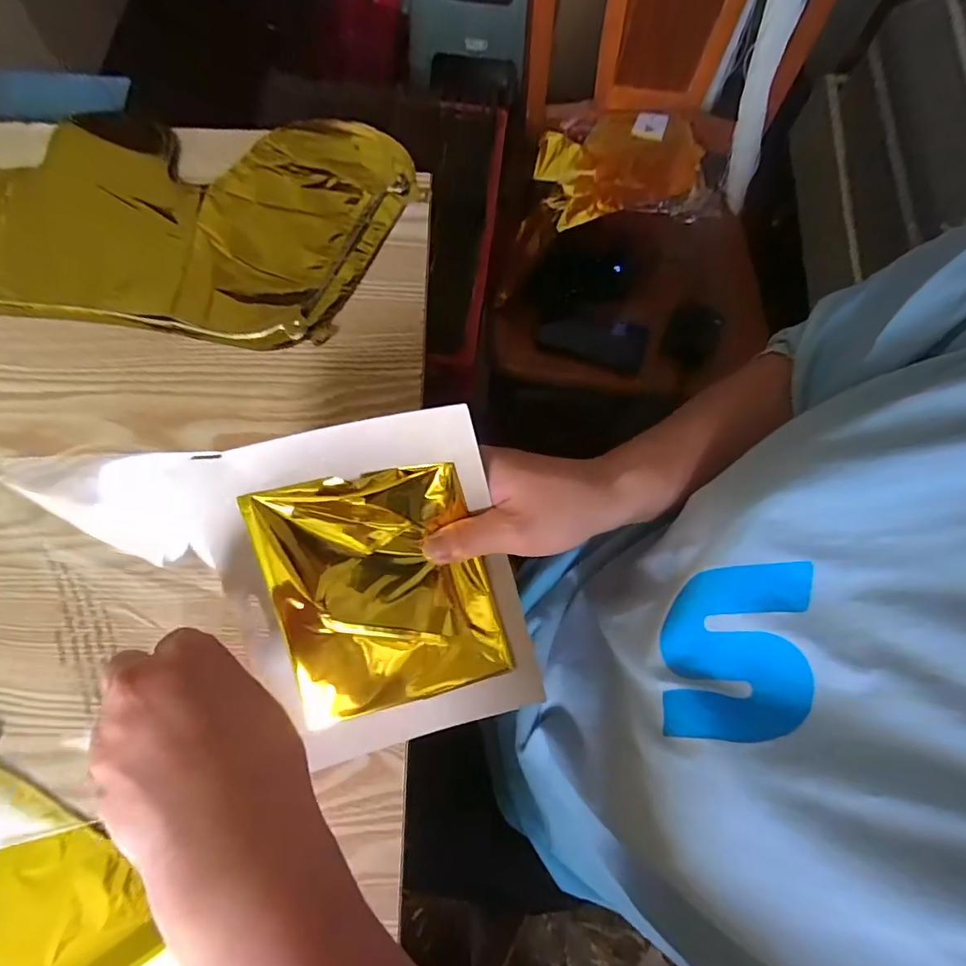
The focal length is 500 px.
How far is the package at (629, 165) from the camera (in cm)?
73.9
